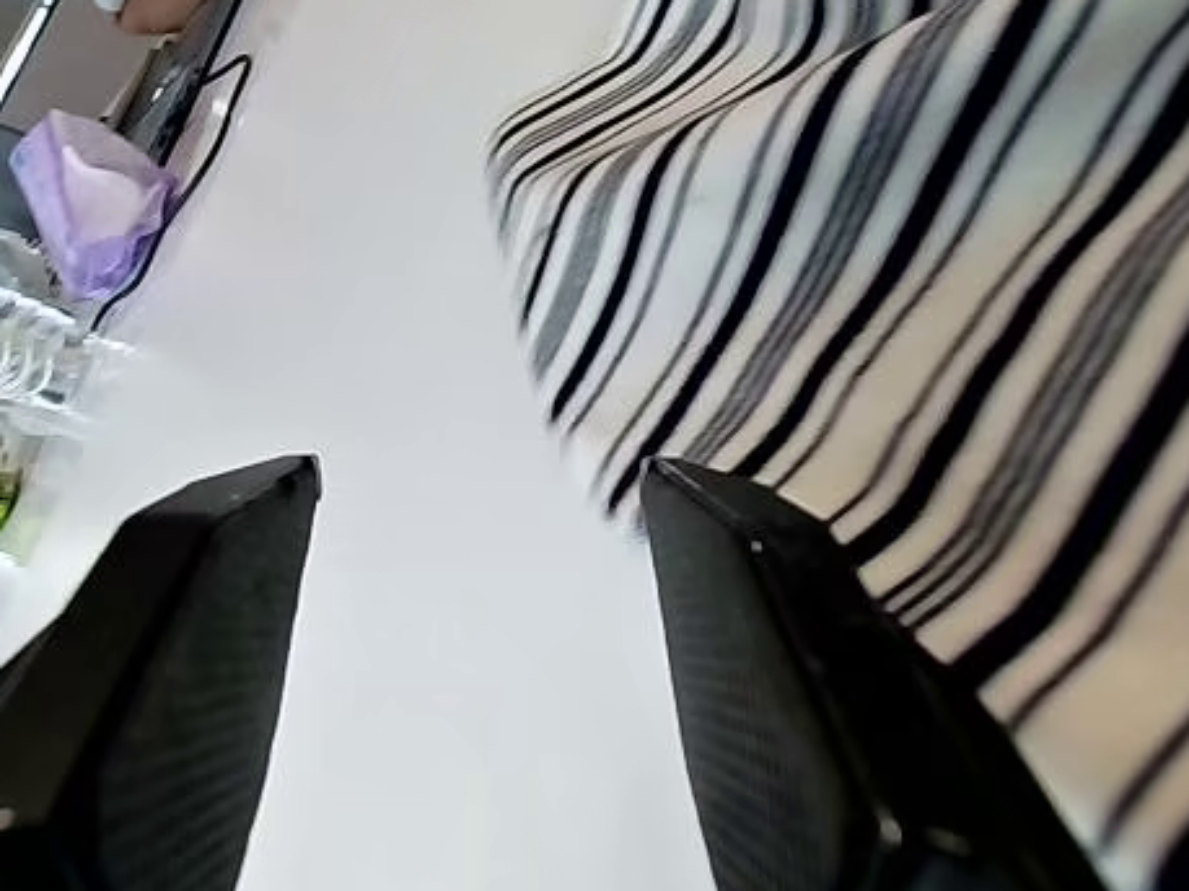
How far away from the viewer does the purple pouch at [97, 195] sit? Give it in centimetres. Around 54.0 centimetres.
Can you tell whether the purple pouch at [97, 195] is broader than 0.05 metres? Yes.
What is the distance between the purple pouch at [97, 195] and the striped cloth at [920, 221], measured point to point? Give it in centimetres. Looks like 56.1 centimetres.
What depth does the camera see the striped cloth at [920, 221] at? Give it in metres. That's 0.118 metres.
